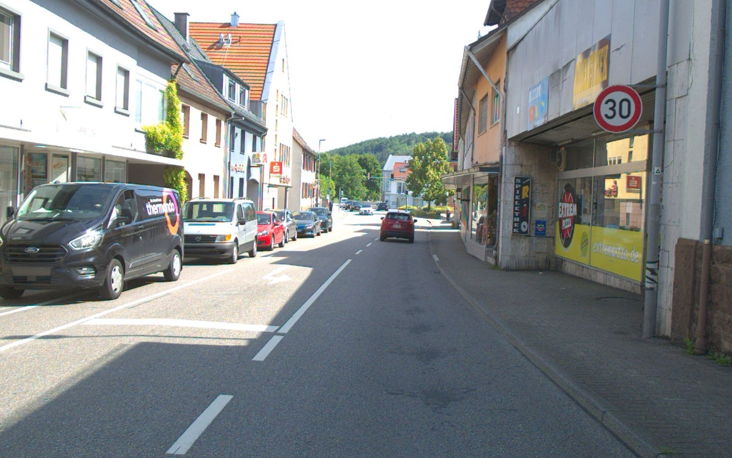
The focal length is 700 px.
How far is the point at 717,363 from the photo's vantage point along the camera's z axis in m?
7.20

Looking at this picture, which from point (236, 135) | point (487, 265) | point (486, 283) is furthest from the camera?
point (236, 135)

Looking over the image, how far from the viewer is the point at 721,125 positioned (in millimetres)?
8078

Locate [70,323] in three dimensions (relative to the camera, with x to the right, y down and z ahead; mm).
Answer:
(-3954, 1209, 9356)

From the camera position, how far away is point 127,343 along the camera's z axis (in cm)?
784

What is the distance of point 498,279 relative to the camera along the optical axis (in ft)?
57.7

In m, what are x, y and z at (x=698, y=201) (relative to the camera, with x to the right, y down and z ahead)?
(4.06, -0.32, 8.64)

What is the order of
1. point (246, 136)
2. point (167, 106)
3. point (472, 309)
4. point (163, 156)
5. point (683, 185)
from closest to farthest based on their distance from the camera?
point (683, 185)
point (472, 309)
point (163, 156)
point (167, 106)
point (246, 136)

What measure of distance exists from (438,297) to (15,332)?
8142 mm

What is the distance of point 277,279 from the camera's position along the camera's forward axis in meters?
16.0

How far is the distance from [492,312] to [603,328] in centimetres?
218

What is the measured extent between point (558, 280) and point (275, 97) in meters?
33.4

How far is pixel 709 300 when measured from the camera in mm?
8194

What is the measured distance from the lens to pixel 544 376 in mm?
7159

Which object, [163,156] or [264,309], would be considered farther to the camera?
[163,156]

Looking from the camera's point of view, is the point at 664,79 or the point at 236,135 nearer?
the point at 664,79

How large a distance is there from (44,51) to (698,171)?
49.0 ft

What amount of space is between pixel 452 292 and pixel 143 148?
13464 millimetres

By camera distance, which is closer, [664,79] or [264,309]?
[664,79]

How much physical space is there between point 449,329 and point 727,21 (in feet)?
16.7

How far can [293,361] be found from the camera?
734 cm

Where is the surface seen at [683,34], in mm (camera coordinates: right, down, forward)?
(4087, -2393, 9064)

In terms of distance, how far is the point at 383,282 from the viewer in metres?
16.5
